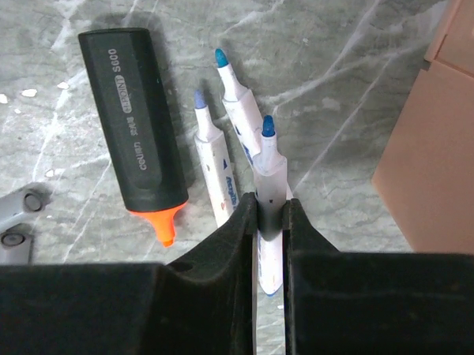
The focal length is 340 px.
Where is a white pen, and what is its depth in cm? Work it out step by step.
Pixel: (209, 137)
Edges: (200, 160), (227, 153)
Size in pixels = sqrt((227 - 200)**2 + (160 - 153)**2) = 28 px
Physical size ~ 1.2 cm
Depth = focal length * physical size / size in pixels = 340 * 1.2 / 28 = 14.6 cm
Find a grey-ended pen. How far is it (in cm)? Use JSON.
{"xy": [7, 212], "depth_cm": 14.6}
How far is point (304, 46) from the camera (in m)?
0.138
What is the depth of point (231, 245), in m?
0.094
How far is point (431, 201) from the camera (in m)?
0.129
